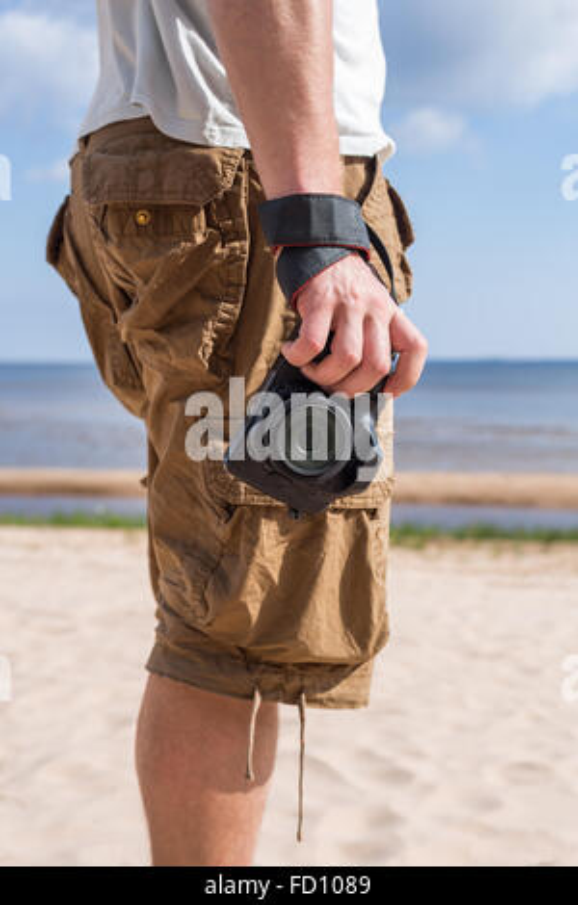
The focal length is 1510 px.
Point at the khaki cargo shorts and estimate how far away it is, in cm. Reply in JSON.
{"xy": [182, 343], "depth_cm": 140.9}
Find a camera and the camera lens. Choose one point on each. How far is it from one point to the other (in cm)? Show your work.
Camera: pixel (307, 441), depth ~ 126.3 cm
Camera lens: pixel (313, 436), depth ~ 126.1 cm
Offset across the image ~ 0.7 cm
Depth offset = 126.3 - 126.1 = 0.2 cm
Straight-line distance = sqrt(offset across the image**2 + depth offset**2) = sqrt(0.7**2 + 0.2**2) = 0.7 cm
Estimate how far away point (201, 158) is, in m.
1.398
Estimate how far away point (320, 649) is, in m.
1.415
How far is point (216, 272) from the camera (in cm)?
141.3
